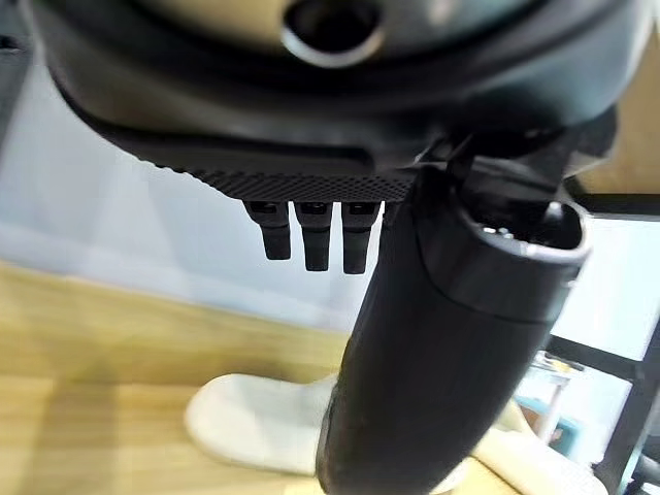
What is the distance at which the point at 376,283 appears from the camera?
69 millimetres

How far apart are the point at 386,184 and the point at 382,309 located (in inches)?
1.18

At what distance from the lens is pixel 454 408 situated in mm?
66

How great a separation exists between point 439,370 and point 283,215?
0.320 feet

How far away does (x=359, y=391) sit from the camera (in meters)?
0.075

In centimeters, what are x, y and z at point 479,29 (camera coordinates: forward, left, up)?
(3.9, -1.7, 2.9)

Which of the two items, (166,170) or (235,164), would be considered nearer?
(235,164)

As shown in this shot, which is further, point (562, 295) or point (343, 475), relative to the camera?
point (343, 475)

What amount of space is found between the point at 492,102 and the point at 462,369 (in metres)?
0.047

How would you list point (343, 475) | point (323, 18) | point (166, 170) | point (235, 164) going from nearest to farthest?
point (323, 18) → point (235, 164) → point (343, 475) → point (166, 170)

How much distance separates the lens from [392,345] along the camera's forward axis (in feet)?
0.213

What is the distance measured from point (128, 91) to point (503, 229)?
0.220 ft

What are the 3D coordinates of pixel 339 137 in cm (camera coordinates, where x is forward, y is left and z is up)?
(5.3, 0.1, 2.1)

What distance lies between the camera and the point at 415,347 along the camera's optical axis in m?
0.062

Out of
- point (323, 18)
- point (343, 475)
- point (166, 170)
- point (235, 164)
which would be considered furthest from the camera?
point (166, 170)

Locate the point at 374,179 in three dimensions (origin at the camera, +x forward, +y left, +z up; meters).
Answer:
(0.073, -0.007, 0.019)

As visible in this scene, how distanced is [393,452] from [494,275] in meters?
0.052

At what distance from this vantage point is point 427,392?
65mm

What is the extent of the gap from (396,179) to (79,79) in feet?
0.194

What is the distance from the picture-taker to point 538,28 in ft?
0.125

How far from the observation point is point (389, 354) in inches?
2.60

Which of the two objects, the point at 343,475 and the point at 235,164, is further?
the point at 343,475

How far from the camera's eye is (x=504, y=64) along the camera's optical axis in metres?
0.041
